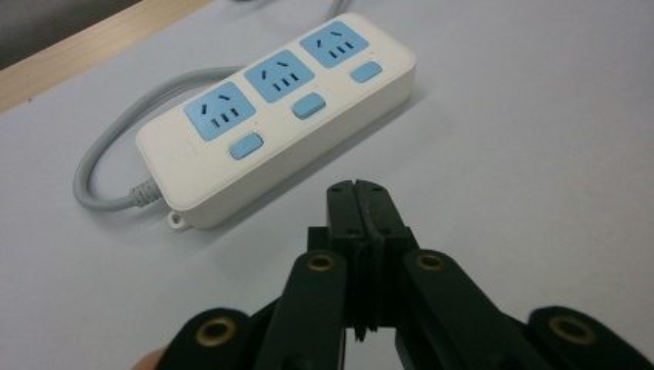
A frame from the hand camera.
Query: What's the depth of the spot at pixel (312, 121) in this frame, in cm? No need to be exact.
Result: 19 cm
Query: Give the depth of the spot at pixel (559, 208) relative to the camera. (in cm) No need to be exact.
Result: 18 cm
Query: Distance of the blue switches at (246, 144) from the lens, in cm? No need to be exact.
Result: 18 cm
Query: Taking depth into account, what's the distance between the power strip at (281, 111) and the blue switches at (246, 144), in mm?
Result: 28 mm
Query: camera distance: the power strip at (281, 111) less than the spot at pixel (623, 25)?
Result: Yep
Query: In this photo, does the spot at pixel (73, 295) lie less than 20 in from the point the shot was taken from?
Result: Yep
